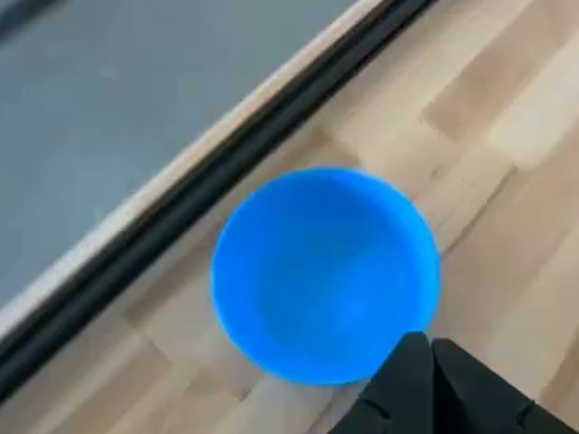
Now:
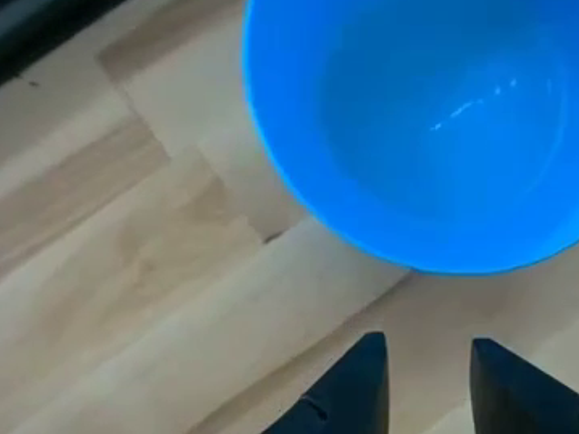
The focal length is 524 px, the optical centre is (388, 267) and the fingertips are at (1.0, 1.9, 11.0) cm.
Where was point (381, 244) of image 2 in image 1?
[316, 376]
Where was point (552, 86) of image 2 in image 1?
[382, 266]
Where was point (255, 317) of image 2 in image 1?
out of view
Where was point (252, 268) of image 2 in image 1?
[235, 418]
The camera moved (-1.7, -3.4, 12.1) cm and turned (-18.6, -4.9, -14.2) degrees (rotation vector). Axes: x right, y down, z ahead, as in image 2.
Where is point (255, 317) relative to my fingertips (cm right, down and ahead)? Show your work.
Same point in image 1: out of view, so can't triangulate
Estimated depth ≈ 18.6 cm
Right of the camera = (x - centre x) * depth / focal length = (255 - 388) * 18.6 / 524 = -4.7 cm
Down from the camera = (y - centre y) * depth / focal length = (317 - 267) * 18.6 / 524 = 1.8 cm
Offset = (right, down, depth) - fingertips = (-4.7, 1.8, 18.6) - (1.0, 1.9, 11.0) = (-5.7, -0.1, 7.6) cm
Is that point where the fingertips would close? no
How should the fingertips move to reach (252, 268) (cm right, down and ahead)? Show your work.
Same point in image 1: (235, 418)
Lens distortion: small
Corrected for the turn = (235, 418) rotated by (18.6, 4.9, 14.2) degrees = (276, 210)
Shift in y = 210 - 268 = -58 px
Pixels from centre = 210 - 267 = -57 px
Depth = (focal length * move down - pixels from centre * move ahead) / shift = (524 * (-3.4) - (-57) * 12.1) / (-58) = (-1781.6 - (-689.7)) / (-58) = -1091.9 / (-58) = 18.8 cm
Right of the camera = (x - centre x) * depth / focal length = (252 - 388) * 18.8 / 524 = -4.9 cm
Down from the camera = (y - centre y) * depth / focal length = (268 - 267) * 18.8 / 524 = 0.0 cm
Offset = (right, down, depth) - fingertips = (-4.9, 0.0, 18.8) - (1.0, 1.9, 11.0) = (-5.9, -1.9, 7.8) cm
Is that point where the fingertips would close? no
